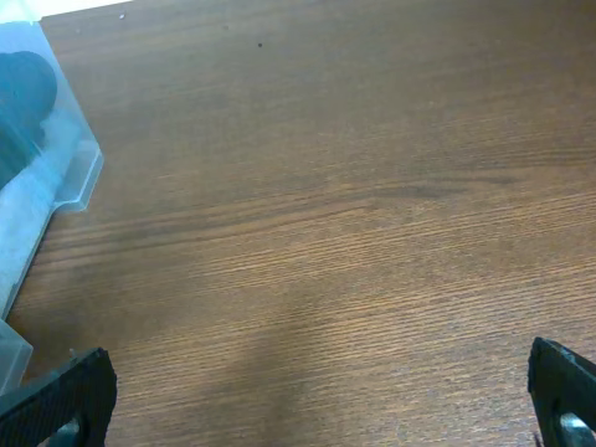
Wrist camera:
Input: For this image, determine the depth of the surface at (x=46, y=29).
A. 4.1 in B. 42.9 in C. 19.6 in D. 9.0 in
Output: C.
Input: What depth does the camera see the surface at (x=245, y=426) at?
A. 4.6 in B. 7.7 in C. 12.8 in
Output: B.
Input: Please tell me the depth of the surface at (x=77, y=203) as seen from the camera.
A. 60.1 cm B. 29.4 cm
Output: B.
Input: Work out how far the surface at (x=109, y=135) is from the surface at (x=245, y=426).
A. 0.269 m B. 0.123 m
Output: A.
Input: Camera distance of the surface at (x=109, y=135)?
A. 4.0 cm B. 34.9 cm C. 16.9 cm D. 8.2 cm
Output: B.
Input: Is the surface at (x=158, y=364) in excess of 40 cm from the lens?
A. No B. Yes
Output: A.
